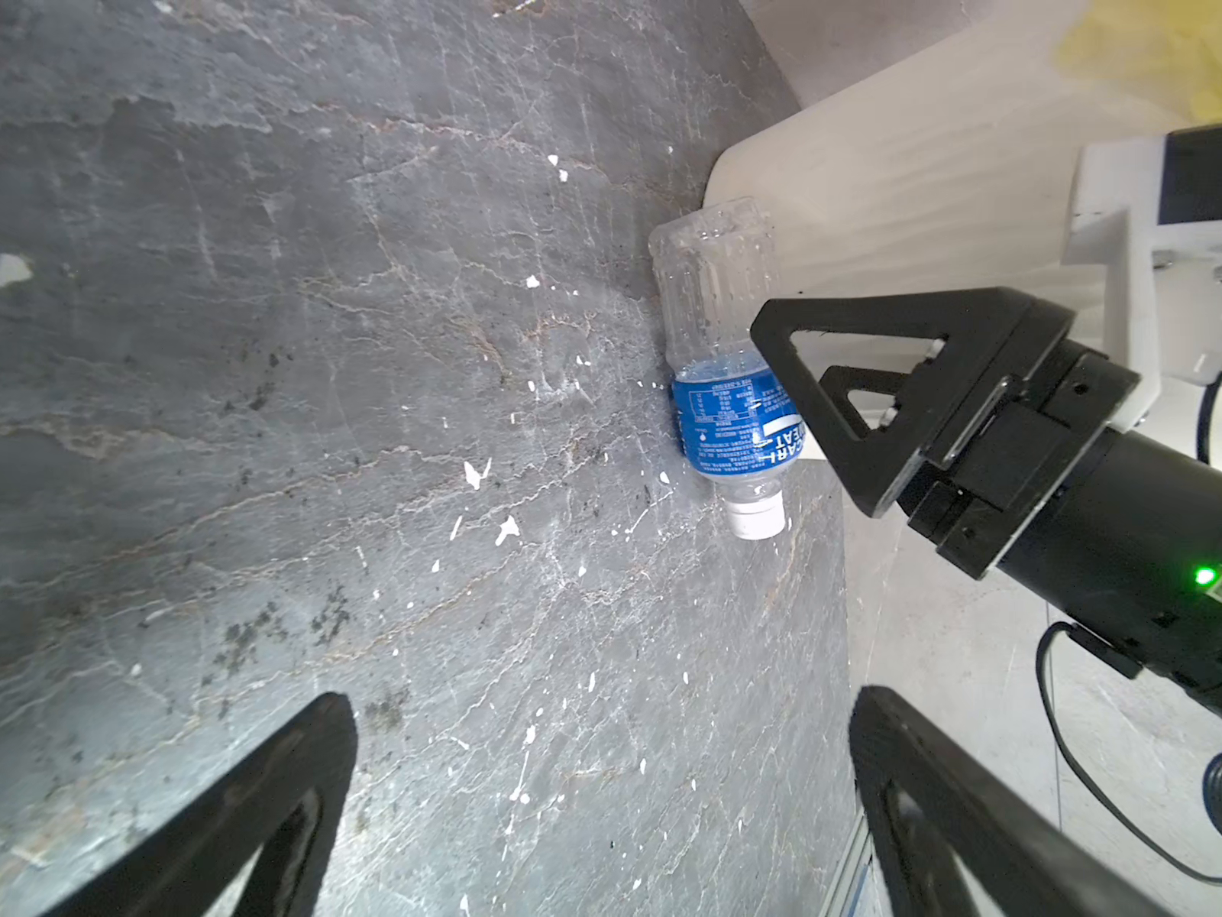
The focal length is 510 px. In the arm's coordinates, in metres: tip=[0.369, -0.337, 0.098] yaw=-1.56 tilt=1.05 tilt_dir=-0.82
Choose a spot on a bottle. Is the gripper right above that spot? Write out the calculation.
Bottle: at (716, 265)
Spot straight below the gripper: (365, 660)
Gap right in the picture: about 0.125 m
Gap up in the picture: about 0.143 m
Picture right, in the arm's axes = (cos(yaw), sin(yaw)) = (cos(-1.56), sin(-1.56)) = (0.011, -1.000)
Picture up, in the arm's axes = (-sin(yaw), cos(yaw)) = (1.000, 0.011)
Move = gap right * picture right + gap up * picture up = 0.125 * (0.011, -1.000) + 0.143 * (1.000, 0.011) = (0.144, -0.123) m
Target = tip + move = (0.369, -0.337) + (0.144, -0.123) = (0.513, -0.460) m
Distance to move = sqrt(0.144^2 + (-0.123)^2) = 0.189 m
Lined up (within 0.02 m)? 0.189 >= 0.02, so no
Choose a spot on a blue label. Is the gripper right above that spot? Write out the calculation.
Blue label: at (741, 425)
Spot straight below the gripper: (365, 660)
Gap right in the picture: about 0.154 m
Gap up in the picture: about 0.078 m
Picture right, in the arm's axes = (cos(yaw), sin(yaw)) = (cos(-1.56), sin(-1.56)) = (0.011, -1.000)
Picture up, in the arm's axes = (-sin(yaw), cos(yaw)) = (1.000, 0.011)
Move = gap right * picture right + gap up * picture up = 0.154 * (0.011, -1.000) + 0.078 * (1.000, 0.011) = (0.080, -0.153) m
Target = tip + move = (0.369, -0.337) + (0.080, -0.153) = (0.449, -0.490) m
Distance to move = sqrt(0.080^2 + (-0.153)^2) = 0.173 m
Lined up (within 0.02 m)? 0.173 >= 0.02, so no
